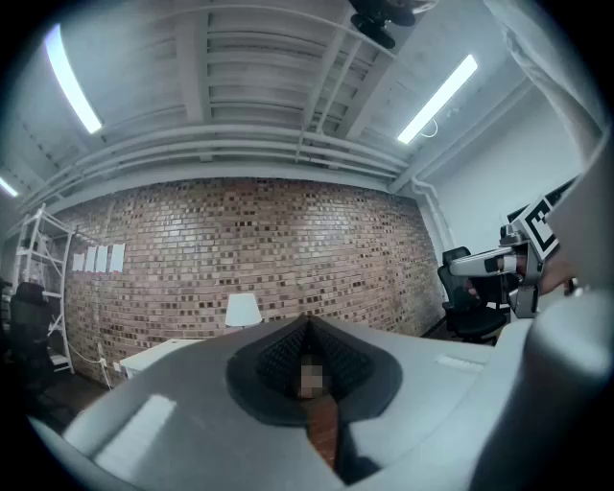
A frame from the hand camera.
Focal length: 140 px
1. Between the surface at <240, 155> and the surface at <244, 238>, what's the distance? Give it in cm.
About 113.0 centimeters, straight-line.
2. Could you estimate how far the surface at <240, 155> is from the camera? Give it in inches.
Maybe 61.7 inches.
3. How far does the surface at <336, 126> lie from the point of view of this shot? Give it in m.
The camera is 1.601 meters from the surface at <336, 126>.
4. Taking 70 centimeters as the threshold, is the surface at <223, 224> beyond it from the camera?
Yep
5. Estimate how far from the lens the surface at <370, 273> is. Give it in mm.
I'd estimate 1586 millimeters.
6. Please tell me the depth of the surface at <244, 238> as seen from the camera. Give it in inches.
Around 50.9 inches.
